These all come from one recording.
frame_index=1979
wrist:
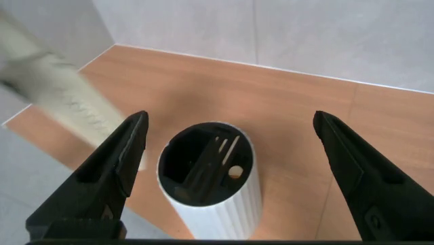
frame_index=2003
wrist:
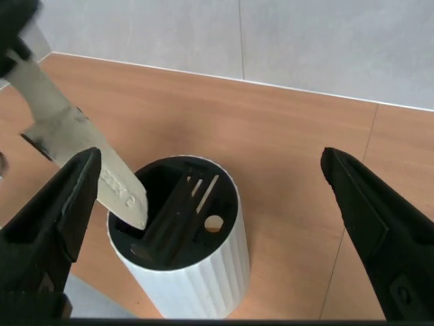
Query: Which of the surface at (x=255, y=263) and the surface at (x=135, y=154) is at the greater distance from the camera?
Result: The surface at (x=135, y=154).
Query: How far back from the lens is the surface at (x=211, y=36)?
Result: About 70.6 centimetres.
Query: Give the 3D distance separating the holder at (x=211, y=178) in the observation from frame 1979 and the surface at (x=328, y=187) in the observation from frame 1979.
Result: About 29.7 centimetres.
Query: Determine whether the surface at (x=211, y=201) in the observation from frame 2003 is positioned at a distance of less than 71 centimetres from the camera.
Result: Yes.
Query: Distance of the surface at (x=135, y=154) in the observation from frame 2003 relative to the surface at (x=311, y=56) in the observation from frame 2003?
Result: About 44.9 centimetres.
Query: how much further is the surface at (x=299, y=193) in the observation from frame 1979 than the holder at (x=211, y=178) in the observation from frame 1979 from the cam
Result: About 15.4 centimetres.
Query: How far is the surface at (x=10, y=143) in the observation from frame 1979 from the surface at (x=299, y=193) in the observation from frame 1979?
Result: About 106.7 centimetres.
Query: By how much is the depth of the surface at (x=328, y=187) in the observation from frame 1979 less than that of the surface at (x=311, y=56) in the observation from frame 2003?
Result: 16.4 centimetres.
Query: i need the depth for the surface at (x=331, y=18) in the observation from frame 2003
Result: About 56.5 centimetres.
